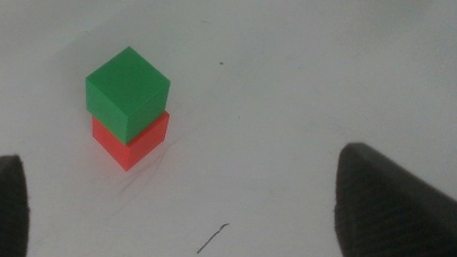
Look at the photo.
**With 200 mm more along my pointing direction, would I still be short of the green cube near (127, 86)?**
Yes

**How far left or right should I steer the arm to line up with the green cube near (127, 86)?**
Left 37 mm

